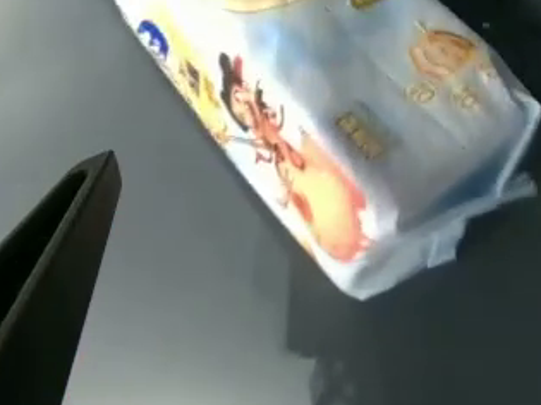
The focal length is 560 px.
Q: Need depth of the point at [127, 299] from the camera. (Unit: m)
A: 0.267
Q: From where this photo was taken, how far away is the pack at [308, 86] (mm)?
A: 181
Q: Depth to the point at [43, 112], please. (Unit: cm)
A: 30.9
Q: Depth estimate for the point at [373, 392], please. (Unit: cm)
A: 24.4
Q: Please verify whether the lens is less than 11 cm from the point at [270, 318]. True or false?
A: false
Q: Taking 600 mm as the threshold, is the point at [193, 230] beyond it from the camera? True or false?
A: false
